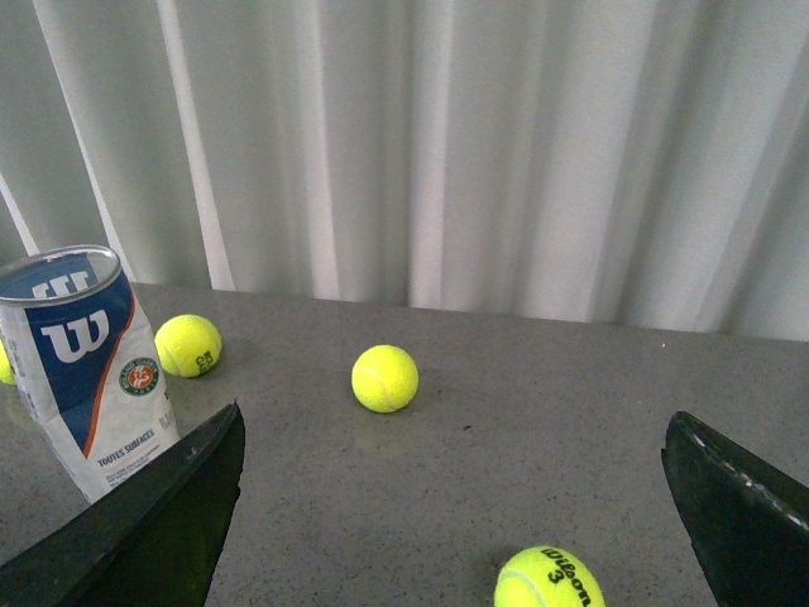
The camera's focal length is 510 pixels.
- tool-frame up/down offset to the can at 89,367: 0.112 m down
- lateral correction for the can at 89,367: left
